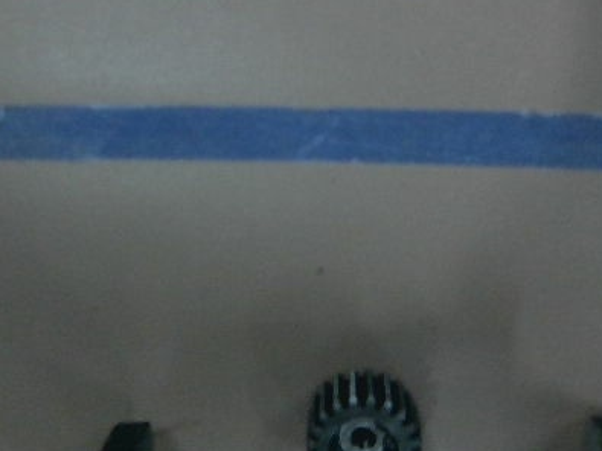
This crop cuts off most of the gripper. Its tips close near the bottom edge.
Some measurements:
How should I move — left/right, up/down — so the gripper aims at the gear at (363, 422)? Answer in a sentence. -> Translate 2 millimeters left and 14 millimeters up.
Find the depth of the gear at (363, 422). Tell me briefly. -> Close to 134 millimeters.
